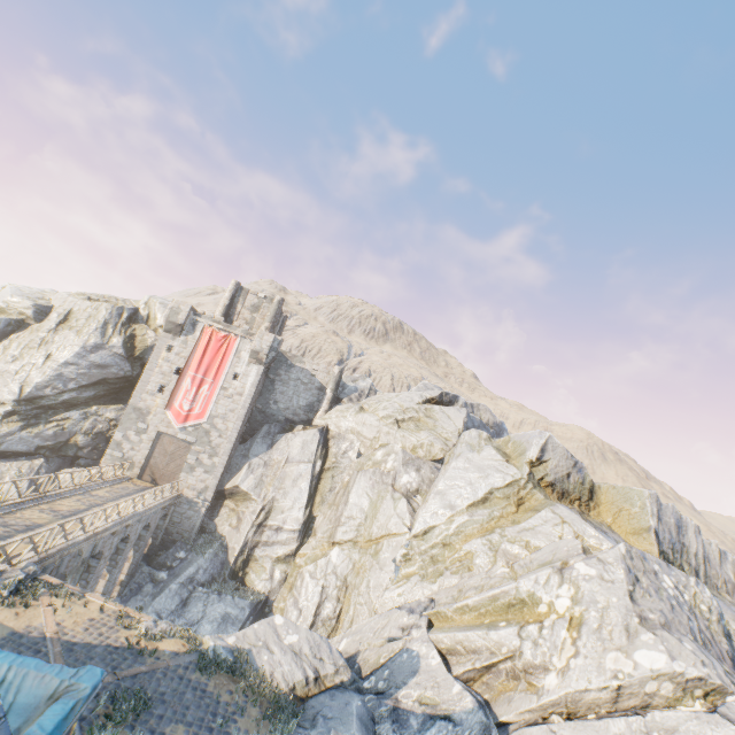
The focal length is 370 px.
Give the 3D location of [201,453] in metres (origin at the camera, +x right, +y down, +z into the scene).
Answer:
(-13.65, 7.04, 30.22)

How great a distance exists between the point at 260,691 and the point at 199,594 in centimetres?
1633

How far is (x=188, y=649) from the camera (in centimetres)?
1189

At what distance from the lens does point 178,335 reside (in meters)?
31.5

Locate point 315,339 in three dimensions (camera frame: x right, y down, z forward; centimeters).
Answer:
(-1103, -594, 7756)

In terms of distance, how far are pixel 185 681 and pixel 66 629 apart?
4050mm

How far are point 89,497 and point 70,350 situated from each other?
47.4 feet

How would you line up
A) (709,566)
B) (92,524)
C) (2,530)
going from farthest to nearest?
(709,566) → (92,524) → (2,530)

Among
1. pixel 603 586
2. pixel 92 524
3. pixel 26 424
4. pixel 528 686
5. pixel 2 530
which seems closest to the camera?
pixel 528 686

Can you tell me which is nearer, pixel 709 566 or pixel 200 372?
pixel 709 566

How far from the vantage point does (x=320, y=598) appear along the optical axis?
2127 centimetres

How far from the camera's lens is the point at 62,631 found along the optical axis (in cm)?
1105

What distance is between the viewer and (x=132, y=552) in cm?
2519

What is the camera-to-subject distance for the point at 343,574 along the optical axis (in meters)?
21.8

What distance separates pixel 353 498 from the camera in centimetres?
2548

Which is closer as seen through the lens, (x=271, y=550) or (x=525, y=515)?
(x=525, y=515)

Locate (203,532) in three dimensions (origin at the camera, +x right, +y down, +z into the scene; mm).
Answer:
(-13005, 13096, 29203)

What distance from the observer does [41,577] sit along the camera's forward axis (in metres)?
13.2

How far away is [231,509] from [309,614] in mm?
12216

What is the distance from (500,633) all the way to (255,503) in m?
21.6

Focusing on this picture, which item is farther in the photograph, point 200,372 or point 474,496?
point 200,372

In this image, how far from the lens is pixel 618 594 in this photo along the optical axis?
12.4 meters

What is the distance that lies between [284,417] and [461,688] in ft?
86.8
